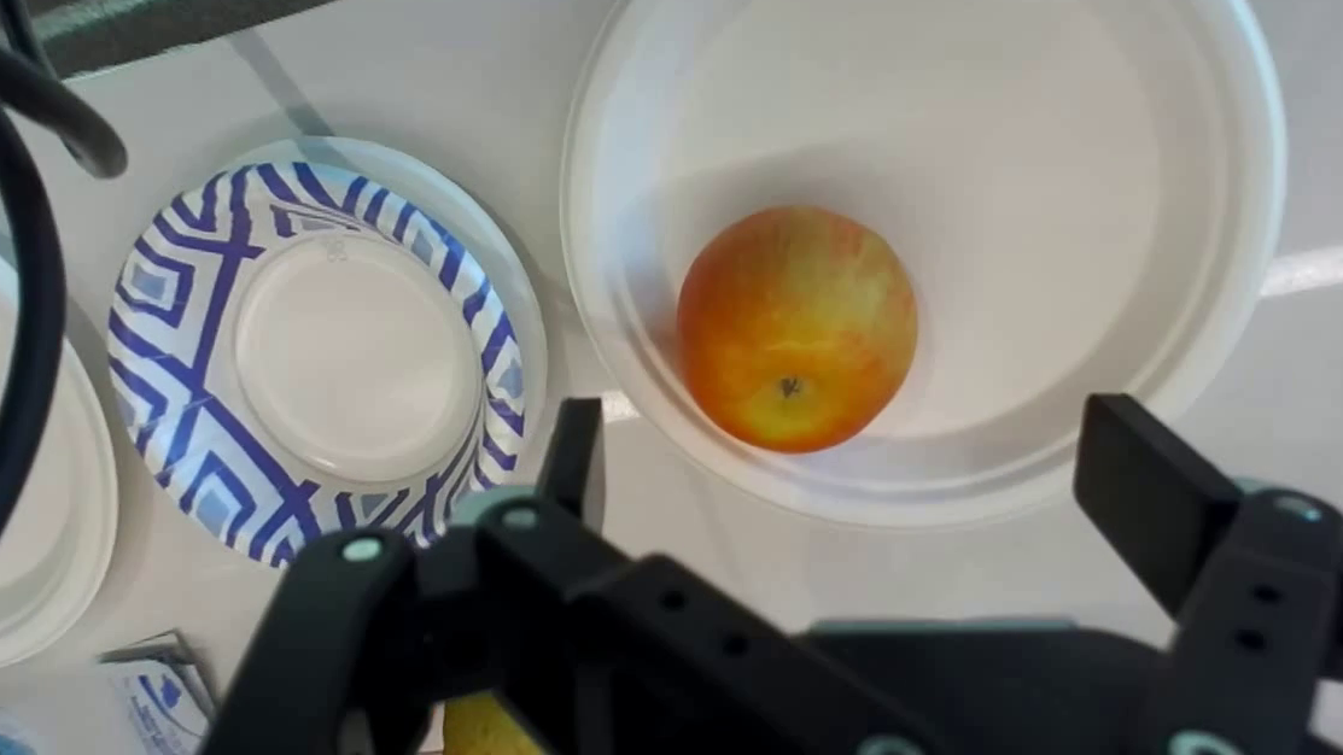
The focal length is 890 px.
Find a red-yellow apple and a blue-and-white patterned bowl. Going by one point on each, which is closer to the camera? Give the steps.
Red-yellow apple: at (795, 326), depth: about 25.0 cm
Blue-and-white patterned bowl: at (355, 357), depth: about 34.0 cm
Compare the depths: 25.0 < 34.0
Answer: red-yellow apple
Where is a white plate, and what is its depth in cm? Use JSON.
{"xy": [1037, 141], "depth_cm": 28.4}
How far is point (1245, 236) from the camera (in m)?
0.274
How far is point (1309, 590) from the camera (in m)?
0.093
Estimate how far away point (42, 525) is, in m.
0.390
